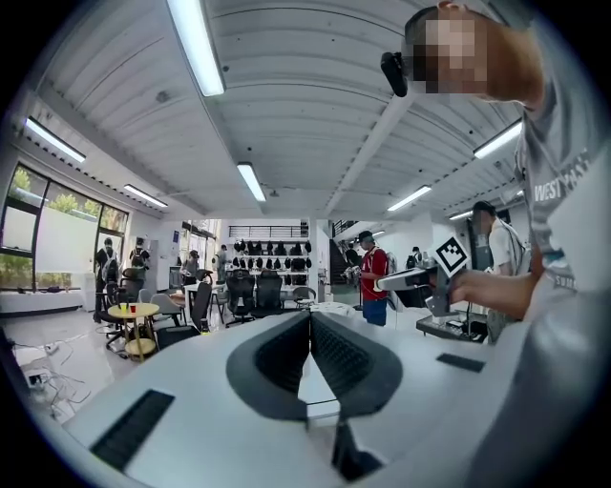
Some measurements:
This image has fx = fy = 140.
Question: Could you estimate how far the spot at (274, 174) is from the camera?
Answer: From the look of it, the spot at (274, 174) is 2.56 m from the camera.

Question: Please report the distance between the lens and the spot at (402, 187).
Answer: The depth of the spot at (402, 187) is 2.88 m.

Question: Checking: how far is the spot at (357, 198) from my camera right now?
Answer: The range from the camera to the spot at (357, 198) is 3.62 m.

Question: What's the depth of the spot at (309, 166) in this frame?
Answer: The image puts the spot at (309, 166) at a depth of 2.35 m.

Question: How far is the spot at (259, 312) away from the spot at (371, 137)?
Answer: The estimated distance from the spot at (371, 137) to the spot at (259, 312) is 3.14 m.

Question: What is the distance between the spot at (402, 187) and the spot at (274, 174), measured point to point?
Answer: Straight-line distance, the spot at (402, 187) to the spot at (274, 174): 2.85 m.

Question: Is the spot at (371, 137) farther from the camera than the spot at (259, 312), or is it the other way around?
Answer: Out of the spot at (371, 137) and the spot at (259, 312), the one further from the camera is the spot at (259, 312).

